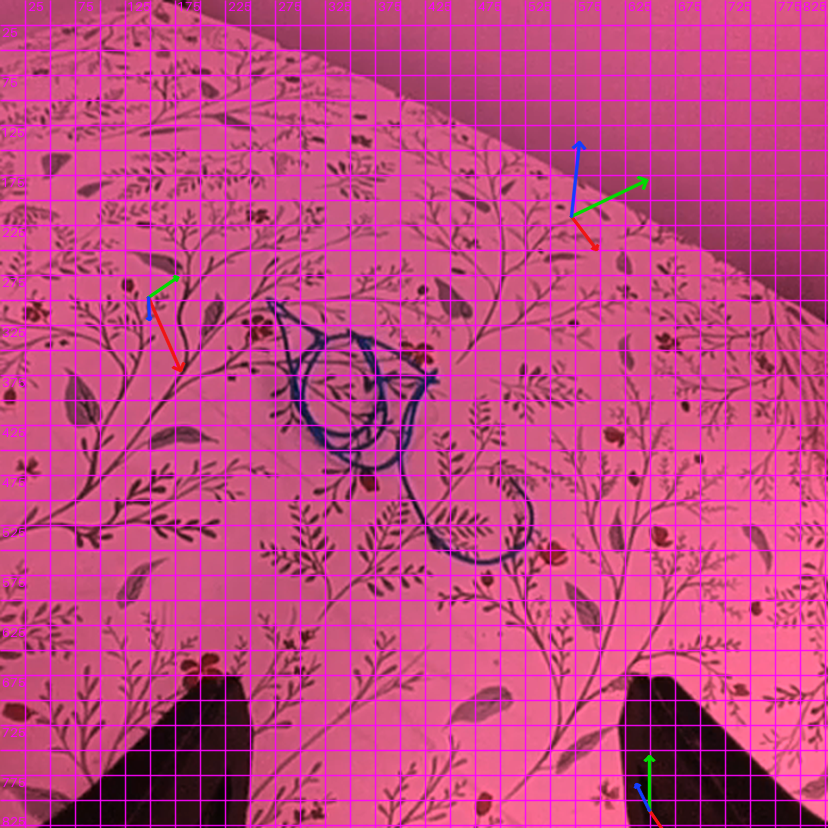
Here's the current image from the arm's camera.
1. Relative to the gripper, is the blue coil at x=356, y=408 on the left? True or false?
True
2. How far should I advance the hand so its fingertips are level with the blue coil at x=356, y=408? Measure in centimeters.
19.6
